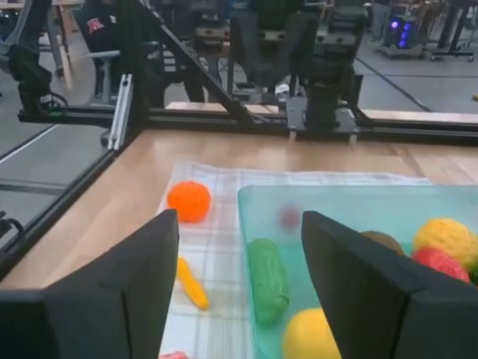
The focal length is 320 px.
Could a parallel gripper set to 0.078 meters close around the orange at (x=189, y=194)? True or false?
True.
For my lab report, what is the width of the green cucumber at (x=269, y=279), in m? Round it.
0.03
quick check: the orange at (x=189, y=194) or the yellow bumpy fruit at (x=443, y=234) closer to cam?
yellow bumpy fruit
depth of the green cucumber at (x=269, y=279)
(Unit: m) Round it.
0.27
